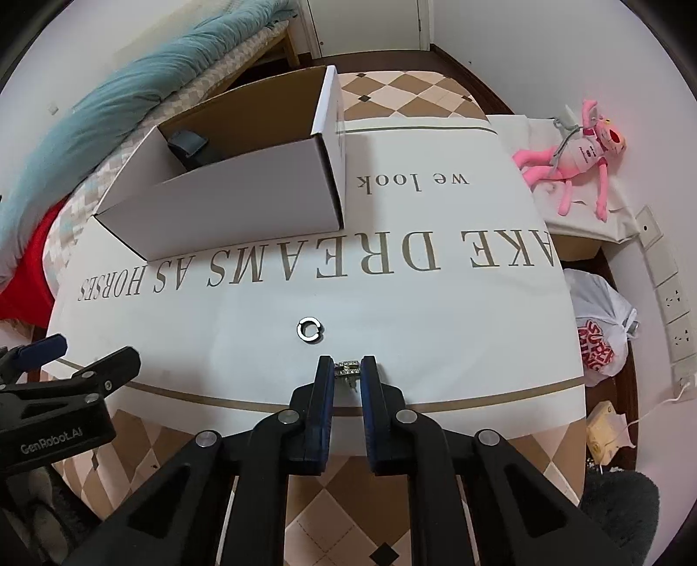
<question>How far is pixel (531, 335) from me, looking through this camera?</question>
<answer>4.8 in</answer>
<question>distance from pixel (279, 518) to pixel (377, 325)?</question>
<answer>4.2 in</answer>
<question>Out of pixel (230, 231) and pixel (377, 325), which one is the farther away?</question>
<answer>pixel (230, 231)</answer>
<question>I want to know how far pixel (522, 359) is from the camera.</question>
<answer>4.7 in</answer>
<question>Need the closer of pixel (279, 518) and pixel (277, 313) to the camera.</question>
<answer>pixel (279, 518)</answer>
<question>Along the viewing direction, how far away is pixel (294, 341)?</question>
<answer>5.6 in</answer>
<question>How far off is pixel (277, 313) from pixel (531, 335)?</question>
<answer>5.7 in</answer>
